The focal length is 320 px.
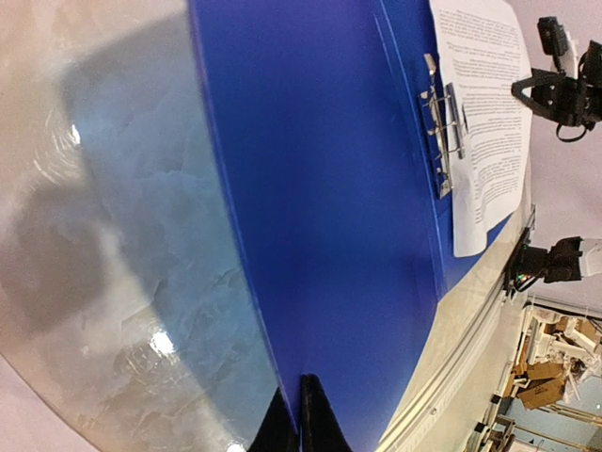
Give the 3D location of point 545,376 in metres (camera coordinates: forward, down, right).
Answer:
(2.939, 1.977, 3.161)

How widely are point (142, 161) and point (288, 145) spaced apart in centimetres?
6.7

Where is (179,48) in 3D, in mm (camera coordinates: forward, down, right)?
(123, -78, -53)

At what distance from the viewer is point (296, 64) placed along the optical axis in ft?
0.493

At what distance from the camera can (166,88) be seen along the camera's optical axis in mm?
123

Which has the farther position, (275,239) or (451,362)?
(451,362)

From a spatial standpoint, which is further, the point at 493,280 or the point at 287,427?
the point at 493,280

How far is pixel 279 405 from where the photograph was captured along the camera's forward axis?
7.3cm

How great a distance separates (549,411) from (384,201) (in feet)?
16.972

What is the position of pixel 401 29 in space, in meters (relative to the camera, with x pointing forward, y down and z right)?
(0.219, -0.156, 0.083)

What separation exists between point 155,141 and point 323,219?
90 millimetres

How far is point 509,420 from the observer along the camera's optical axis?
2.310 m

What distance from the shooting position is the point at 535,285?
742 mm

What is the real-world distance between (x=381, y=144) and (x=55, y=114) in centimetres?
18.8

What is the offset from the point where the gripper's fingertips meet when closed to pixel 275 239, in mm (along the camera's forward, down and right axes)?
(49, -45, -11)

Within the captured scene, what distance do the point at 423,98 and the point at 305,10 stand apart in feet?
0.447

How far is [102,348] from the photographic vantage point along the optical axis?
0.115 meters

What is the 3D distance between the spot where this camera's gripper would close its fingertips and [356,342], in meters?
0.103

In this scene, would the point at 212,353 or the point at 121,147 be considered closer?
the point at 121,147

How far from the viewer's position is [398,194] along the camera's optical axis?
226 mm

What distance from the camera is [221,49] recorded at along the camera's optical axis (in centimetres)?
12.5

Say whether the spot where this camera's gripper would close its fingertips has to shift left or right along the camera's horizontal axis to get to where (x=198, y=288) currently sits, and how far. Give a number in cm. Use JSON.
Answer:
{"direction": "left", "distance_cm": 4.7}

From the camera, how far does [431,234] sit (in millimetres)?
278

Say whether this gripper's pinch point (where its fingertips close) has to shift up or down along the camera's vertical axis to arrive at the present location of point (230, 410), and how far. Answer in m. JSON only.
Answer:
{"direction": "down", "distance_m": 0.056}

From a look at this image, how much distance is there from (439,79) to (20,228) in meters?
0.316

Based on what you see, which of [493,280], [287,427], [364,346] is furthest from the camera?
[493,280]

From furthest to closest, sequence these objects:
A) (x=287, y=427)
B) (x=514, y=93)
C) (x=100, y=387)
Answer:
1. (x=514, y=93)
2. (x=100, y=387)
3. (x=287, y=427)
